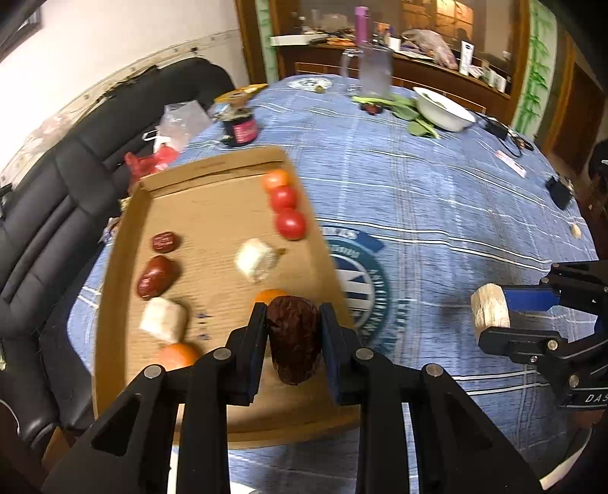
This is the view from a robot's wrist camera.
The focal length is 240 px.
How wide is the red tomato at pixel (290,222), for grasping purposes, in millimetres? Leave out the unit.
Answer:
29
Which of these is closer to the viewer: the orange tomato at pixel (275,179) or the dark wrinkled date at pixel (294,333)?
Answer:
dark wrinkled date
Is it the shallow cardboard tray or the orange fruit at pixel (176,355) that's closer to the camera?
Answer:
orange fruit
